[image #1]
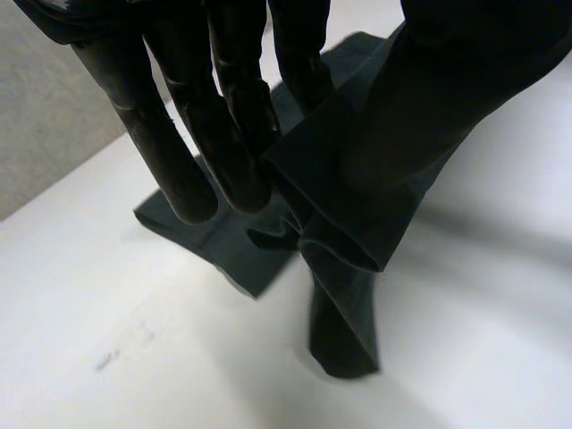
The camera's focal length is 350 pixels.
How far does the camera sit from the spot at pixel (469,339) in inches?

Roughly 9.8 inches.

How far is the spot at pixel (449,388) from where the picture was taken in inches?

Around 9.2 inches.

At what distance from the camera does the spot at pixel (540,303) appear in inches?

About 10.0 inches from the camera.

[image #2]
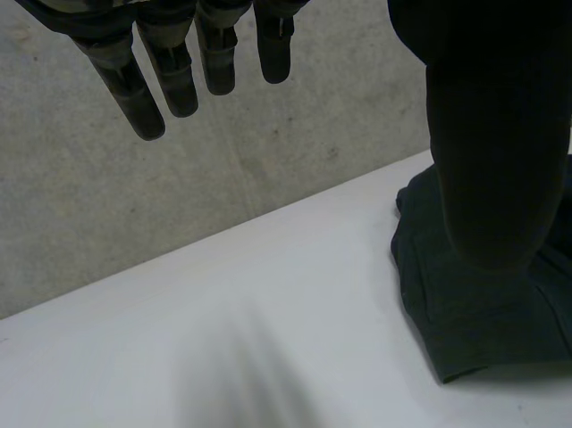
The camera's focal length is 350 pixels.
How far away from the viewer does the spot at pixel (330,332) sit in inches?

Approximately 13.3 inches.

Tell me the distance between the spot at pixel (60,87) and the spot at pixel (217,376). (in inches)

Roughly 20.4 inches in a straight line.

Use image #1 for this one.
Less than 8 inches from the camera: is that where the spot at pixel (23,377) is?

no

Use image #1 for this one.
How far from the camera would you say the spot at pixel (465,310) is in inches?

Approximately 10.4 inches.

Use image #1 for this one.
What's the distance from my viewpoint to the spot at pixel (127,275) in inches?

16.8 inches.

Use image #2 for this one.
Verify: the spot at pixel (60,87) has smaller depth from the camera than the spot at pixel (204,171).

yes

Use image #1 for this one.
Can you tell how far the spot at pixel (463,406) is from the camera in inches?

Close to 8.9 inches.

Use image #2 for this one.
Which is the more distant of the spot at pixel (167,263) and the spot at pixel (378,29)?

The spot at pixel (378,29), I'd say.

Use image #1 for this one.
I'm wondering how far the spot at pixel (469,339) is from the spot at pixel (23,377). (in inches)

Somewhere around 17.2 inches.

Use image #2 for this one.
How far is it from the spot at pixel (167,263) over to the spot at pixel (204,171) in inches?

7.3 inches

